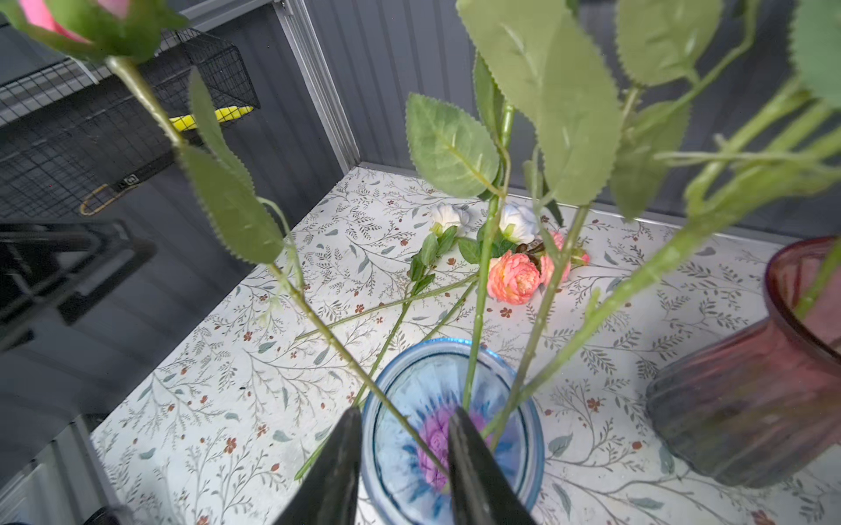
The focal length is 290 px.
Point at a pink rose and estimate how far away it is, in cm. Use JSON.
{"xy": [515, 276], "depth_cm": 40.9}
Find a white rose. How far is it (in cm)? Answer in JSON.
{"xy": [518, 223], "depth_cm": 46.9}
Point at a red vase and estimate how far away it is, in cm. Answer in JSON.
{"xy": [746, 401], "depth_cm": 21.1}
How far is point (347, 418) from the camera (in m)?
0.086
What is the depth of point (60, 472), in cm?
44.6
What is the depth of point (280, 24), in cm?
60.8
